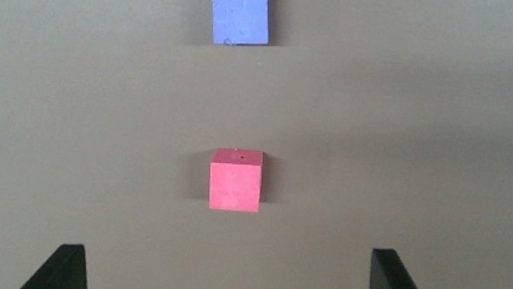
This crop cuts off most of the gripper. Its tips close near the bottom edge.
The red cube lies ahead of the gripper tips, along the gripper axis, by 40.8 cm.
